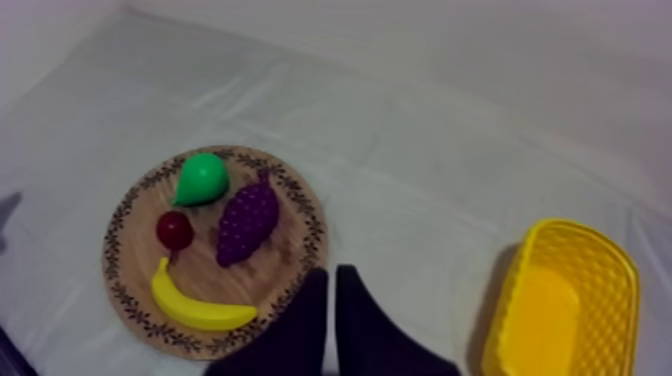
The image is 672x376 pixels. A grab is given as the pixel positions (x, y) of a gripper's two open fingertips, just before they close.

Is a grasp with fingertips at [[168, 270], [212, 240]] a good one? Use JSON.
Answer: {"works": false, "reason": "misses"}

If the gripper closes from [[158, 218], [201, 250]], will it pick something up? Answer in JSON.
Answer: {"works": true}

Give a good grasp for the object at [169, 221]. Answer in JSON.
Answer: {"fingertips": [[156, 250], [198, 221]]}

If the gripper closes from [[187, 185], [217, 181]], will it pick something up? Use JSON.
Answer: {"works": false, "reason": "too_narrow"}

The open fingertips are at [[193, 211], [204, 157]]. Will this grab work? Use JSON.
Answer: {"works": true}

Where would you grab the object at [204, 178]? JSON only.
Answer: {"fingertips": [[171, 186], [234, 180]]}

